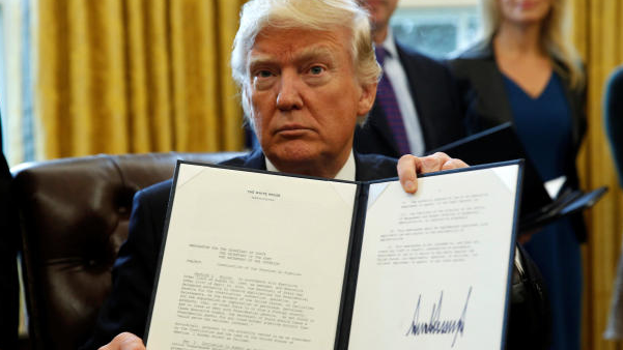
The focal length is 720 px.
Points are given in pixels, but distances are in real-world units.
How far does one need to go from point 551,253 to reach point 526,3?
0.97 meters

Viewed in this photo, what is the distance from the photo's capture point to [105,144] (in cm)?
297

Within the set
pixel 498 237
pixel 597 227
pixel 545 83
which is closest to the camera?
pixel 498 237

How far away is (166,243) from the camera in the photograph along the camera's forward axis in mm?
1213

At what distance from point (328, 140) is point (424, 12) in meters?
2.43

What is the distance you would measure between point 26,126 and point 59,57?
1.13 ft

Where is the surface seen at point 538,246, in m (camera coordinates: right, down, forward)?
(0.87, 0.28, 2.75)

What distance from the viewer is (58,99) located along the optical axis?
2.92 m

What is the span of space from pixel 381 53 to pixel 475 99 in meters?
0.42

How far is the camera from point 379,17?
247 cm

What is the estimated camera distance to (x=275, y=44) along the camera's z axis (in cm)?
149

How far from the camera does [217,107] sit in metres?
3.11

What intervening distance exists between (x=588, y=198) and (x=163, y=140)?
1.69 m

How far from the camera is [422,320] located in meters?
1.10

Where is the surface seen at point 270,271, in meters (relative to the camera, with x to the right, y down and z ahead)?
(-0.07, 0.16, 1.19)

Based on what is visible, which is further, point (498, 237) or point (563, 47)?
point (563, 47)

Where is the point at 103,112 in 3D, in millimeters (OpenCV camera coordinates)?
(-861, -259, 2960)

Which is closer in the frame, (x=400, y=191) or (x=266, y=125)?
(x=400, y=191)

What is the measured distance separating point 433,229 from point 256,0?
721 mm

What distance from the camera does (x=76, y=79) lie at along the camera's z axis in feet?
9.50

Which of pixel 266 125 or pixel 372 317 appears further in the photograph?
pixel 266 125

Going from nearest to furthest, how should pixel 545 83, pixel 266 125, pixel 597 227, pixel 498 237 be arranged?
pixel 498 237 → pixel 266 125 → pixel 545 83 → pixel 597 227

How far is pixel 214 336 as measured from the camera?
1.16m
